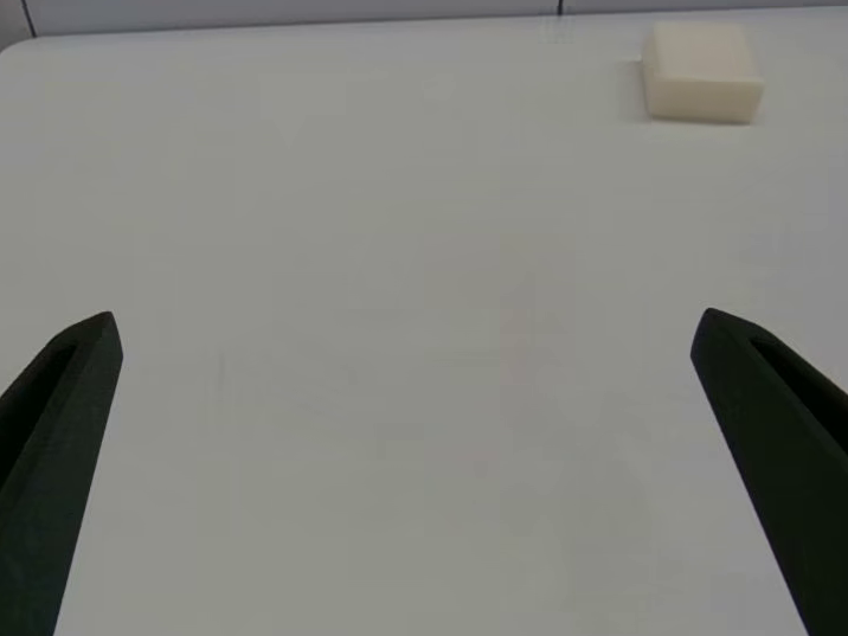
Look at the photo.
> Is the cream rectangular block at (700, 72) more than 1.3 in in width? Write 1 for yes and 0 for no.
1
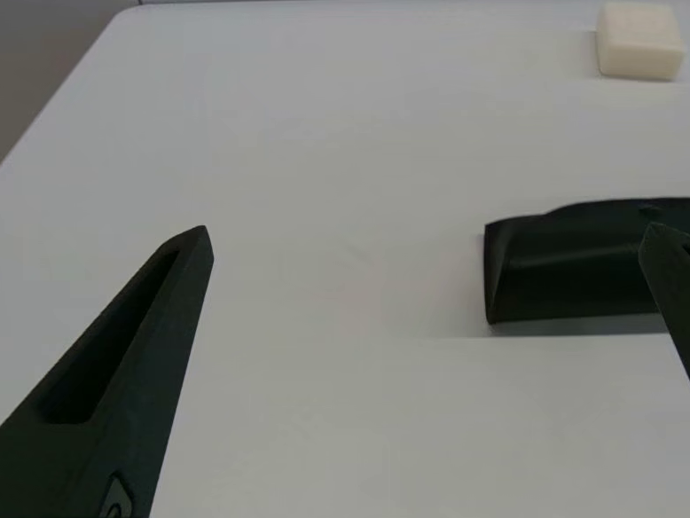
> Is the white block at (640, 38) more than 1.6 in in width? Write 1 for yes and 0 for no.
1
